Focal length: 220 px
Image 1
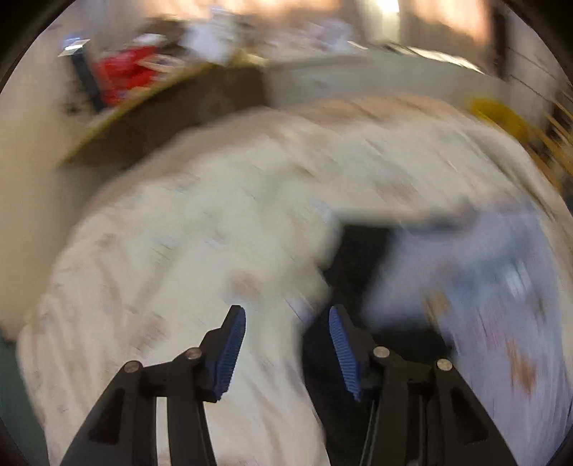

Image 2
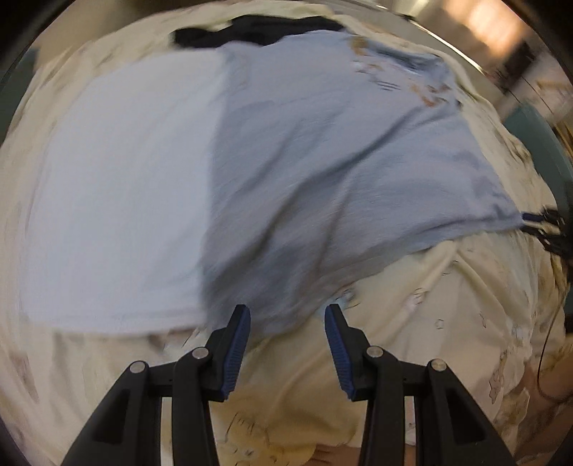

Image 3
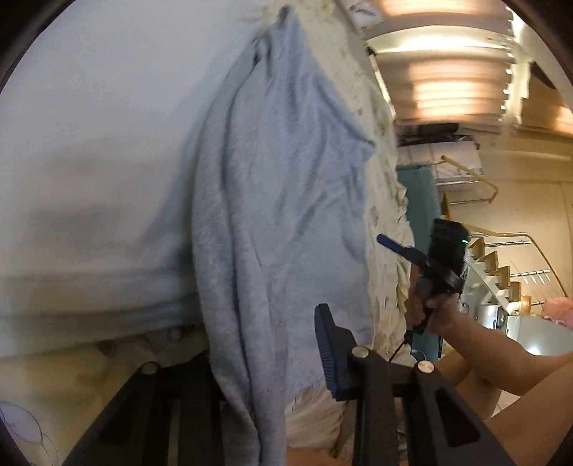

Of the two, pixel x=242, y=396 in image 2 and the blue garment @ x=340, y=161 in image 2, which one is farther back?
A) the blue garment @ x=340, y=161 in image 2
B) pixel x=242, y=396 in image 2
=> A
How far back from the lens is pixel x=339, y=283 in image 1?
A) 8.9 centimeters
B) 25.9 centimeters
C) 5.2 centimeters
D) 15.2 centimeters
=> B
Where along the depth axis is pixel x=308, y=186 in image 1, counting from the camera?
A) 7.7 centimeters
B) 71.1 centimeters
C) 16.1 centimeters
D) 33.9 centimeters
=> D
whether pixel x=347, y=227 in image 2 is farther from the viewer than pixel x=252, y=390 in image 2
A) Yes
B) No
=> A
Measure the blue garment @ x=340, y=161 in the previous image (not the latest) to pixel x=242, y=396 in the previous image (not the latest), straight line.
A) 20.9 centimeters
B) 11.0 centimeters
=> A
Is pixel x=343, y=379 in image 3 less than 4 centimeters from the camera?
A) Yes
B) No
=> B
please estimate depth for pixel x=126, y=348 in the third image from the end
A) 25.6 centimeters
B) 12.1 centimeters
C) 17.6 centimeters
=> A
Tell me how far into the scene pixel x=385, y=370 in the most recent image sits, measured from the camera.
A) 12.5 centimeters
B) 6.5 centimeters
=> B
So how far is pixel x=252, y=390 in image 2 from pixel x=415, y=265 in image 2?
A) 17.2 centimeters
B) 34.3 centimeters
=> A
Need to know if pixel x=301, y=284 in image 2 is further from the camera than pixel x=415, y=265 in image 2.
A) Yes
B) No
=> B
